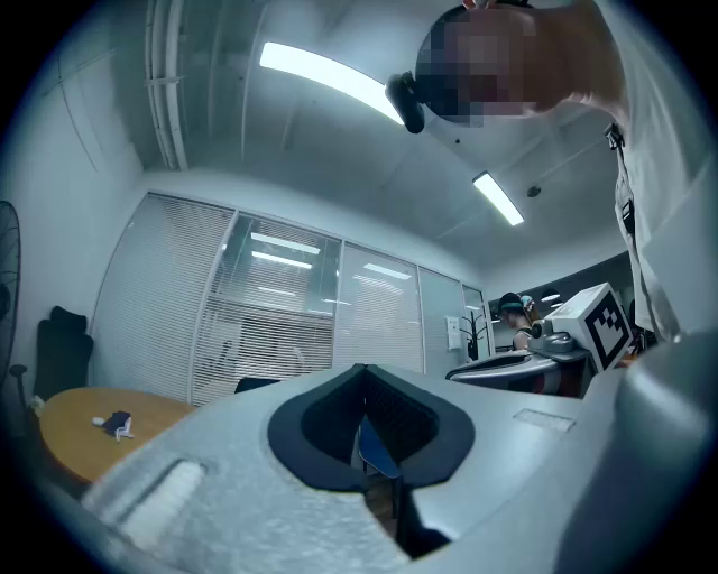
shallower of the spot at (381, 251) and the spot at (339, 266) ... the spot at (339, 266)
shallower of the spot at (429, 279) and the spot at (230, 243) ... the spot at (230, 243)
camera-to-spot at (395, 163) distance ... 1.91 m
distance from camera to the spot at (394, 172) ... 2.02 m
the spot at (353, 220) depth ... 1.89 m
